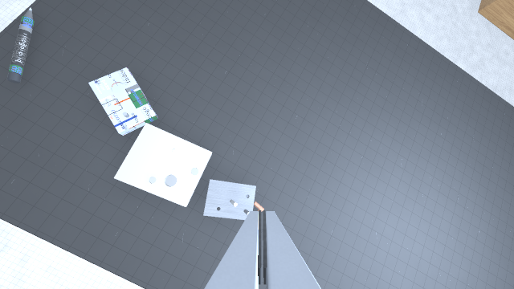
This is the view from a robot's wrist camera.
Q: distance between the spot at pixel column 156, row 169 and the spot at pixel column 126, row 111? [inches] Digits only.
4.3
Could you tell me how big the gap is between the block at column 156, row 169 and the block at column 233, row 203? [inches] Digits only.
0.6
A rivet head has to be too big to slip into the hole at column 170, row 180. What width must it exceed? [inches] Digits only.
0.8
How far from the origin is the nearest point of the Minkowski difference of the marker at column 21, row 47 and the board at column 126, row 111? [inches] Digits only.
4.0
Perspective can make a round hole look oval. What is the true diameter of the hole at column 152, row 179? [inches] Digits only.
0.4
